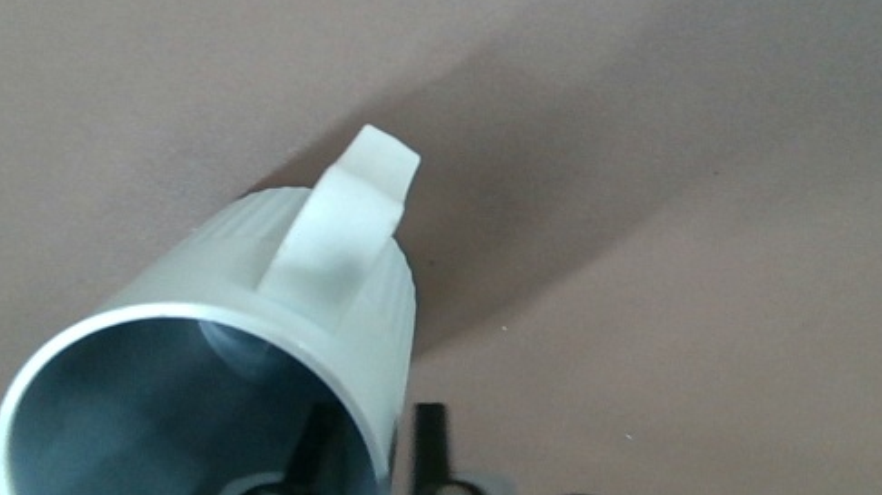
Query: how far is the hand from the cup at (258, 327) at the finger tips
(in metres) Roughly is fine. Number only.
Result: 0.05
